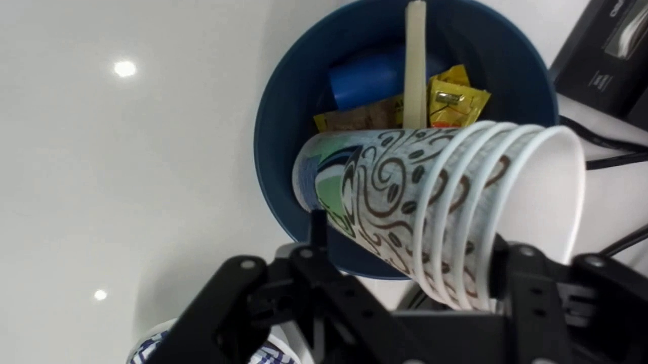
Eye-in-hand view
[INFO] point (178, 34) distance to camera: 0.252m.
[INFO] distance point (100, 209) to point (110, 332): 0.142m.
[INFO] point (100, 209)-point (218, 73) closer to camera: Point (218, 73).
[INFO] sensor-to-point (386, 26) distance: 0.213m.
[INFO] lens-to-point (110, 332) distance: 0.367m.
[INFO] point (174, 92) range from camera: 0.268m.
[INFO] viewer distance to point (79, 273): 0.338m.
